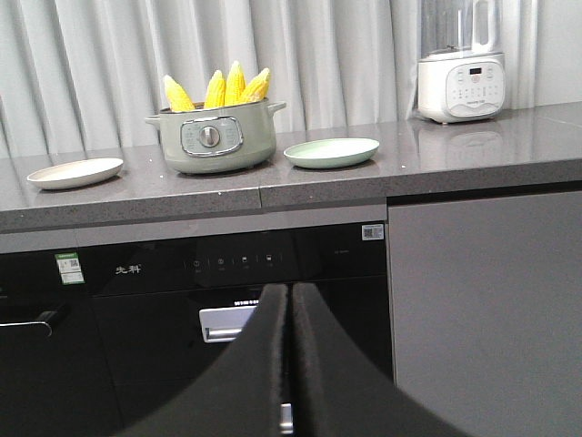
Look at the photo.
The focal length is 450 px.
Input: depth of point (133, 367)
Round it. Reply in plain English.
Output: The range from the camera to point (133, 367) is 0.97 m.
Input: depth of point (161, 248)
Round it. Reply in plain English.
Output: The range from the camera to point (161, 248) is 0.88 m.
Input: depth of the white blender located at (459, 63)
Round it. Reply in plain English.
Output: The range from the camera to the white blender located at (459, 63) is 1.14 m.
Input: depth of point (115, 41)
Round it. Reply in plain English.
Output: The range from the camera to point (115, 41) is 1.36 m.
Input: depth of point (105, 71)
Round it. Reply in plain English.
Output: The range from the camera to point (105, 71) is 1.42 m.
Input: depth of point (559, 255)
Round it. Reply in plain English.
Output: The range from the camera to point (559, 255) is 0.84 m.
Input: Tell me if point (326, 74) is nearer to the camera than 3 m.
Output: yes
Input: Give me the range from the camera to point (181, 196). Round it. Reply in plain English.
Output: The distance between the camera and point (181, 196) comes out to 0.83 m.
